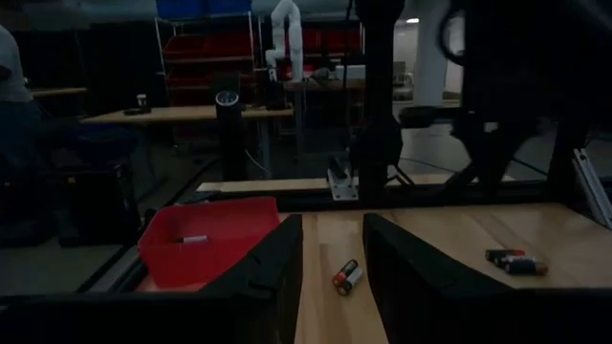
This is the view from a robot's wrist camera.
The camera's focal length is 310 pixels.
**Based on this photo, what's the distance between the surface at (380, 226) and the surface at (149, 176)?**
339.9 cm.

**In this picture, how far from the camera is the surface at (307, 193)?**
65.6 cm.

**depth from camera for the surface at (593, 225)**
51.9 cm.

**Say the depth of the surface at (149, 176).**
308.7 cm.

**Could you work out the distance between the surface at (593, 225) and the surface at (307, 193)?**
50.6 cm.

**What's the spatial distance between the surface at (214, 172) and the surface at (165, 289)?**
317.5 cm.

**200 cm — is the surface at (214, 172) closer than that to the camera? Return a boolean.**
False

